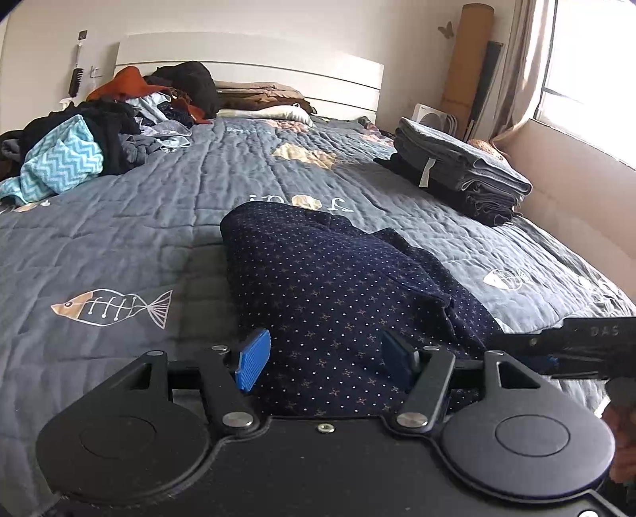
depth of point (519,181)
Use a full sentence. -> From the viewpoint of this photo, point (519,181) is 693 millimeters away.
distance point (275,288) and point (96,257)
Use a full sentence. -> Point (275,288) and point (96,257) sit about 246 millimeters from each other.
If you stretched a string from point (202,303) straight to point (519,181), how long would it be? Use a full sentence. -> Measured point to point, point (202,303) and point (519,181) are 838 millimeters apart.
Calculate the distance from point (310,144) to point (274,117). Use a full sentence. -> The distance of point (310,144) from point (274,117) is about 495 millimeters.
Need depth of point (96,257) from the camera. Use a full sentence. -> From the viewpoint of this photo, point (96,257) is 277 millimeters away.
